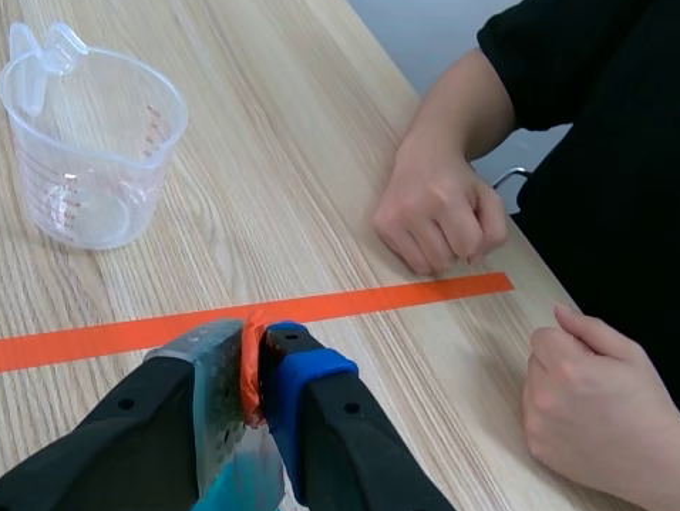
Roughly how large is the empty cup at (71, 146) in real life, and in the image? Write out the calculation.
Physical size ≈ 11.1 cm
Edges: (40, 231), (108, 49)
Size in the image = √((108 - 40)² + (231 - 49)²) = 194 px
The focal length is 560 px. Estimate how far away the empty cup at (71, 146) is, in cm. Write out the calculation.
Depth = focal length · physical size / size in the image = 560 · 11.1 / 194 = 32.0 cm
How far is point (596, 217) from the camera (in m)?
0.51
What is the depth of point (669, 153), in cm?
44.5
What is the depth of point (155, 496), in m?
0.09
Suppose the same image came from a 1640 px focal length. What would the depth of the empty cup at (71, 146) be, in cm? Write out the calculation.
Depth = focal length · physical size / size in the image = 1640 · 11.1 / 194 = 93.8 cm
